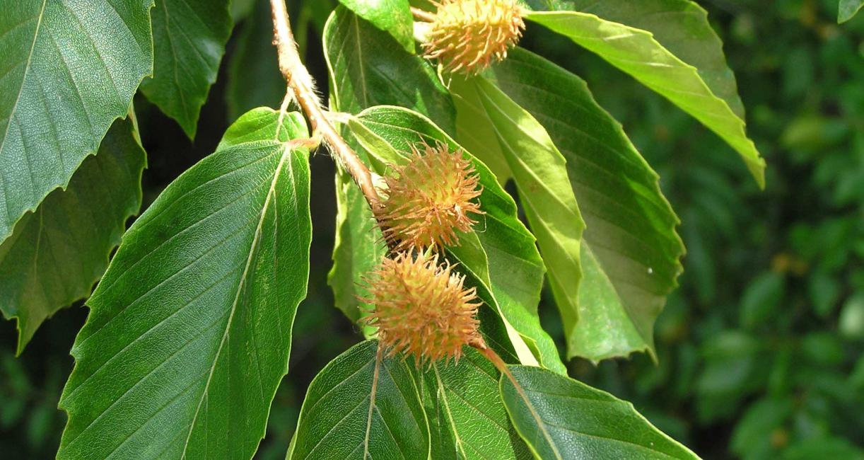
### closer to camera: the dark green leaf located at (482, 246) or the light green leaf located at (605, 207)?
the dark green leaf

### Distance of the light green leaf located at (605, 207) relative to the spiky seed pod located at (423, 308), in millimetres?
approximately 86 millimetres

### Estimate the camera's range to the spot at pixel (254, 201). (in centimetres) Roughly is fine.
approximately 24 centimetres

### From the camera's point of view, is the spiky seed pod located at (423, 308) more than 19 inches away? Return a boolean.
false

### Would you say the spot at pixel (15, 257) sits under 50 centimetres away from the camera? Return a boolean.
true

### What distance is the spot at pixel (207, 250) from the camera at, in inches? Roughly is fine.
approximately 9 inches

